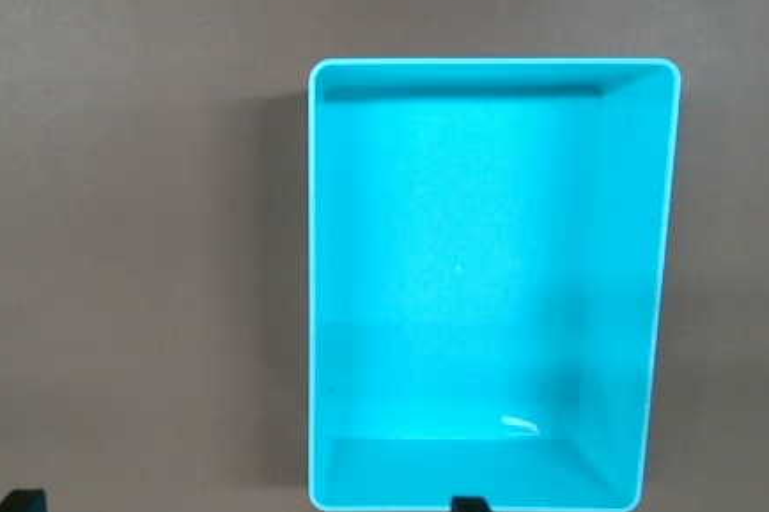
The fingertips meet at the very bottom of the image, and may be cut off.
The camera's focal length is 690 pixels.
I need to move sideways to line up with the turquoise bin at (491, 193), and the move is 6.6 inches right.
Pointing the TCP at the turquoise bin means moving it in the image up.
